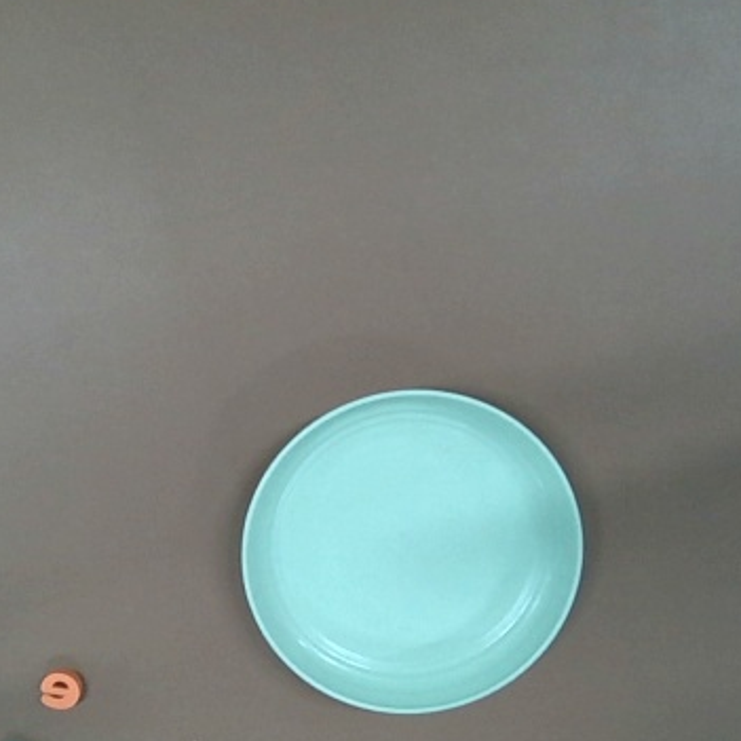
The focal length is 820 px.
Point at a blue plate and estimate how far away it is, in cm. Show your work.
Location: (412, 543)
Endpoints: (243, 552), (581, 552)
Size in the image = 581 - 243 = 338 px
Actual size: about 19.9 cm
Distance from the camera = focal length * actual size / size in the image = 820 * 19.9 / 338 = 48.3 cm
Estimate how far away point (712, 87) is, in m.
0.438
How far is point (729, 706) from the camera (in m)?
0.517
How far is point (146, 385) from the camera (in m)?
0.485
